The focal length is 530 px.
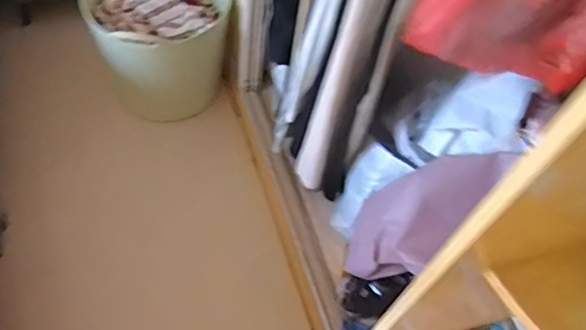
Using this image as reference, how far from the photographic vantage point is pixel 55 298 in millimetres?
1449

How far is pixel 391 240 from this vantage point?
3.694 ft

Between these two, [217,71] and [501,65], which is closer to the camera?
[501,65]

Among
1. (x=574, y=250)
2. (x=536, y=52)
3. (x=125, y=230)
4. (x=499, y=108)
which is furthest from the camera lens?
(x=125, y=230)

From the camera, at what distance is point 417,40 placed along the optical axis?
2.559 feet

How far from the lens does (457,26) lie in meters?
0.749

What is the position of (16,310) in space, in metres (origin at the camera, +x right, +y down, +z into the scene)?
(-0.784, 0.411, 1.386)

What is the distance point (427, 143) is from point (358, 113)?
165 millimetres

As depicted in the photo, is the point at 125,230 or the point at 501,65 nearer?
the point at 501,65

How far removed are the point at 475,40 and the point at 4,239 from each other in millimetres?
1320

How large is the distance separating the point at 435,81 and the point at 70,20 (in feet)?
4.390

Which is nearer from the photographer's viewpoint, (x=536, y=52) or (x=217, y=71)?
(x=536, y=52)

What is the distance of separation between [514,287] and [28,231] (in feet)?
4.304

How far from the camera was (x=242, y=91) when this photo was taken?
1677mm

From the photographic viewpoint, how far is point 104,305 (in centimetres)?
151.5

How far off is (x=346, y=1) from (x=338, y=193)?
57.6 centimetres

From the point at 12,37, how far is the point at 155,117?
65.4cm

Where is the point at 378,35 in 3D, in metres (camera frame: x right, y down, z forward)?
(0.155, -0.244, 1.045)

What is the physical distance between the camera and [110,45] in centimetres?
136.9

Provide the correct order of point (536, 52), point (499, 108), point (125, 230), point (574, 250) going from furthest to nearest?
point (125, 230)
point (499, 108)
point (574, 250)
point (536, 52)

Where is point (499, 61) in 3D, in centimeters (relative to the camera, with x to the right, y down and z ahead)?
(25.6, -12.9, 71.6)

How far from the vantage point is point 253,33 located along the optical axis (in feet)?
5.049

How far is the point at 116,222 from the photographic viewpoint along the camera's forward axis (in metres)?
1.608
